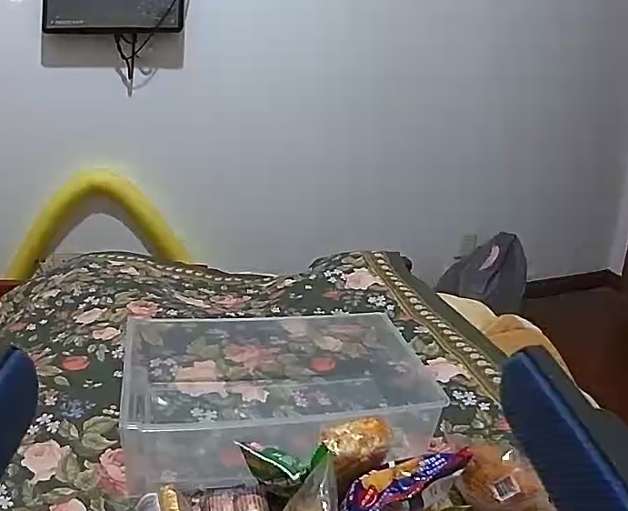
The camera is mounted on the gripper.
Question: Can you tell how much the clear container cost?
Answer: No, I can't tell its price from the photo.

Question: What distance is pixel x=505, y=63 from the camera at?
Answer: 1816 millimeters

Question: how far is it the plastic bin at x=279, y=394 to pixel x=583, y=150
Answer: 1976 millimeters

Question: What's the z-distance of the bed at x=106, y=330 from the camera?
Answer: 612 millimeters

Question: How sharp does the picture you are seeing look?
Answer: The picture looks somewhat soft, with fine details smeared.

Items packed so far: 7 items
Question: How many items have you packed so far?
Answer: I have packed 7 items so far.

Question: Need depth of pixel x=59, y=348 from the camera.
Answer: 571 millimeters

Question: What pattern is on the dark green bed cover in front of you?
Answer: A floral pattern

